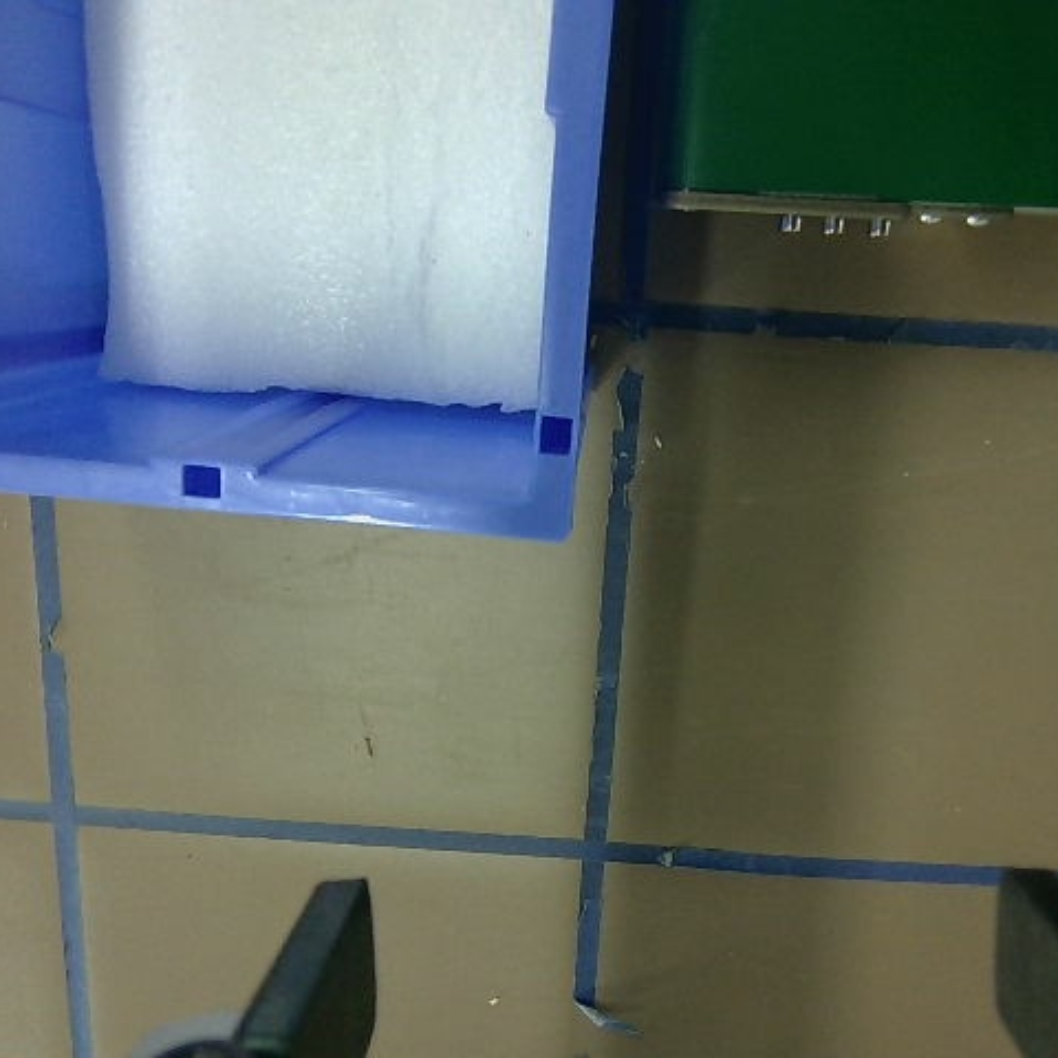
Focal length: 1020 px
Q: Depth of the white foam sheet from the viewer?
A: Seen from the camera, the white foam sheet lies at a depth of 14.5 inches.
